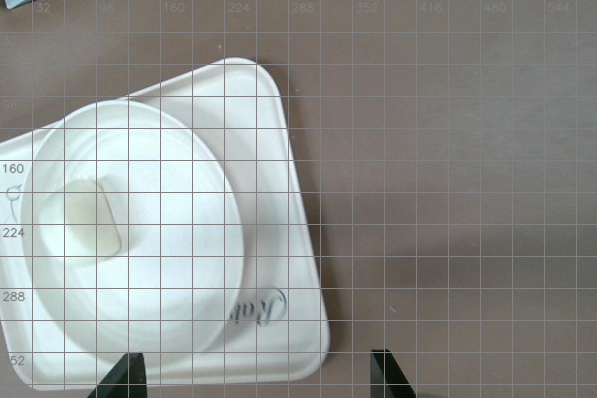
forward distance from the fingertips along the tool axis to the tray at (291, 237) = 10.1 cm.
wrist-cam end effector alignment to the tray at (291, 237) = Right by 1.7 cm, up by 3.6 cm.
